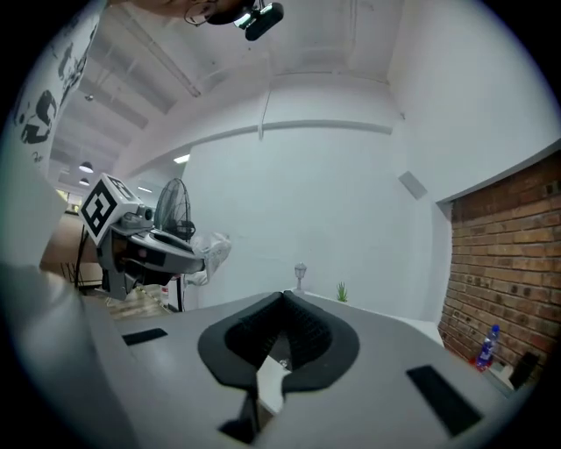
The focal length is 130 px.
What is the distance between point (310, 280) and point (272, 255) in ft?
1.231

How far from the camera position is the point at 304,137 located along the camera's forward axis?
1.195 m

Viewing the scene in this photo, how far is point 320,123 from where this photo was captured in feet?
3.749

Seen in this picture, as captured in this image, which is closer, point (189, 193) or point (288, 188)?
point (288, 188)

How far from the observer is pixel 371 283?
879 mm

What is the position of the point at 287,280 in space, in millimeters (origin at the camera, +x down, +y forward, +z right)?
(470, 1041, 45)

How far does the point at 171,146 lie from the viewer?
170.5 cm

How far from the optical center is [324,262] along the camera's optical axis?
0.993 metres

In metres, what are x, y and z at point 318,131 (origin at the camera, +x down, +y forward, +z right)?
(-0.929, 1.169, 0.377)

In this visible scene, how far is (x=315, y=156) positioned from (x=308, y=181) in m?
0.271

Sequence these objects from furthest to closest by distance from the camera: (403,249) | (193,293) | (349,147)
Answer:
(193,293) > (349,147) > (403,249)

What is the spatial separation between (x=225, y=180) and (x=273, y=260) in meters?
0.975

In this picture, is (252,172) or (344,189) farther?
(252,172)

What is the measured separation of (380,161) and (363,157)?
6.82 inches

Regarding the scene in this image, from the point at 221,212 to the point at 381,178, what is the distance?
1.556 metres

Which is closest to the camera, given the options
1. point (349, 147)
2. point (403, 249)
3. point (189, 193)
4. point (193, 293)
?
point (403, 249)

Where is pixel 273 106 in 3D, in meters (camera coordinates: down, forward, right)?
(-1.409, 1.294, -0.103)

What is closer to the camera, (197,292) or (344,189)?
(344,189)

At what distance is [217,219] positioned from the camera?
1.282m

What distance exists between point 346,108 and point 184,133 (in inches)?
94.22

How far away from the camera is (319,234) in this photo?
1036 millimetres

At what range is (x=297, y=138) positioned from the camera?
1.209 metres

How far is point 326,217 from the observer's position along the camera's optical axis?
104.2 cm
